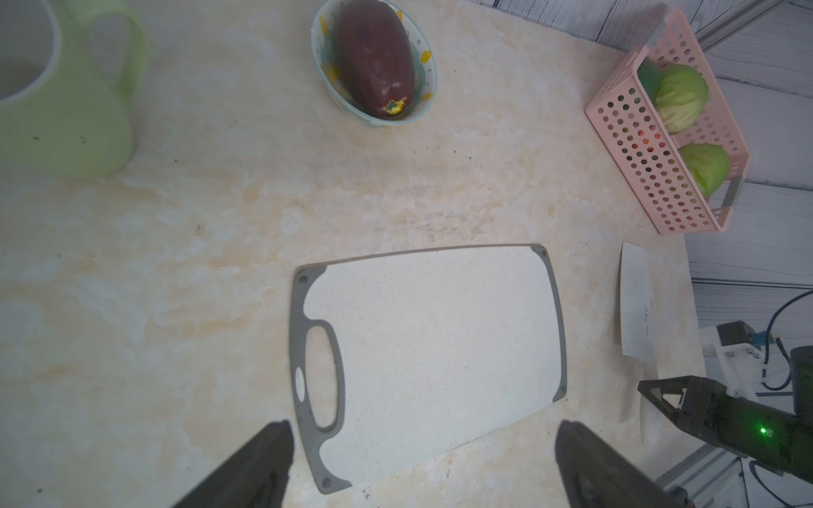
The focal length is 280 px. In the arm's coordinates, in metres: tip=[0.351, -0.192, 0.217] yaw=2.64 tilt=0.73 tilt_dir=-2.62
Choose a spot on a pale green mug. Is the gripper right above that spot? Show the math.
Pale green mug: pixel (77, 142)
Spot straight below the gripper: (327, 348)
Gap right in the picture ≈ -0.160 m
Gap up in the picture ≈ 0.132 m
Picture right, in the arm's axes = (cos(yaw), sin(yaw)) = (cos(2.64), sin(2.64)) = (-0.877, 0.481)
Picture up, in the arm's axes = (-sin(yaw), cos(yaw)) = (-0.481, -0.877)
Move = gap right × picture right + gap up × picture up = -0.160 × (-0.877, 0.481) + 0.132 × (-0.481, -0.877) = (0.077, -0.193) m
Target = tip + move = (0.351, -0.192) + (0.077, -0.193) = (0.428, -0.385) m
Distance to move = √(0.077² + (-0.193)²) = 0.208 m
Lined up (within 0.02 m)? 0.208 ≥ 0.02, so no
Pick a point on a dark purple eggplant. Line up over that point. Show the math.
Dark purple eggplant: pixel (374, 50)
Spot straight below the gripper: (327, 348)
Gap right in the picture ≈ 0.021 m
Gap up in the picture ≈ 0.243 m
Picture right, in the arm's axes = (cos(yaw), sin(yaw)) = (cos(2.64), sin(2.64)) = (-0.877, 0.481)
Picture up, in the arm's axes = (-sin(yaw), cos(yaw)) = (-0.481, -0.877)
Move = gap right × picture right + gap up × picture up = 0.021 × (-0.877, 0.481) + 0.243 × (-0.481, -0.877) = (-0.135, -0.203) m
Target = tip + move = (0.351, -0.192) + (-0.135, -0.203) = (0.216, -0.395) m
Distance to move = √((-0.135)² + (-0.203)²) = 0.244 m
Lined up to begin with (within 0.02 m)? 0.244 ≥ 0.02, so no
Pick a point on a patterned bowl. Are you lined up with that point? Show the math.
Patterned bowl: pixel (323, 30)
Spot straight below the gripper: (327, 348)
Gap right in the picture ≈ -0.019 m
Gap up in the picture ≈ 0.270 m
Picture right, in the arm's axes = (cos(yaw), sin(yaw)) = (cos(2.64), sin(2.64)) = (-0.877, 0.481)
Picture up, in the arm's axes = (-sin(yaw), cos(yaw)) = (-0.481, -0.877)
Move = gap right × picture right + gap up × picture up = -0.019 × (-0.877, 0.481) + 0.270 × (-0.481, -0.877) = (-0.113, -0.246) m
Target = tip + move = (0.351, -0.192) + (-0.113, -0.246) = (0.238, -0.438) m
Distance to move = √((-0.113)² + (-0.246)²) = 0.271 m
Lined up (within 0.02 m)? 0.271 ≥ 0.02, so no
